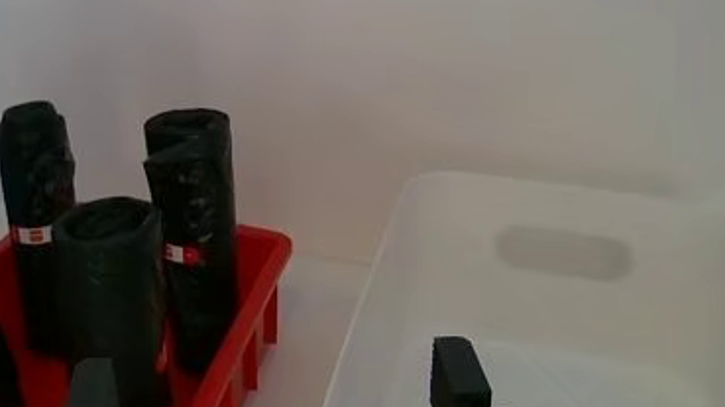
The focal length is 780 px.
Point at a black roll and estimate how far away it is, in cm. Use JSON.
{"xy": [187, 140], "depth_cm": 40.6}
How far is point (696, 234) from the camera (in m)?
0.429
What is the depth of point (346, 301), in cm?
54.4
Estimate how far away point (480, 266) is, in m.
0.479
